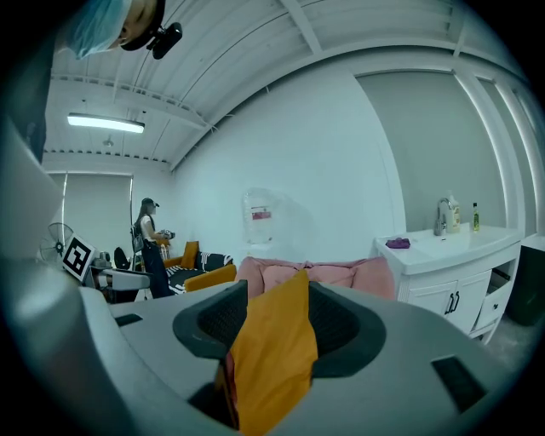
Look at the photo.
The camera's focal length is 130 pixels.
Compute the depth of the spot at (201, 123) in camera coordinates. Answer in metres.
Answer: 1.648m
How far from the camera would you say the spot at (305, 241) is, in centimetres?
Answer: 113.0cm
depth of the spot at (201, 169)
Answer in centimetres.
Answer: 209.1cm
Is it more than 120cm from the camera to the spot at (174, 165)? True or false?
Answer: true
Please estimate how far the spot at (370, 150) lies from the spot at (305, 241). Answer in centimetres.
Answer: 94.9cm
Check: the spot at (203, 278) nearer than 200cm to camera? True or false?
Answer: true
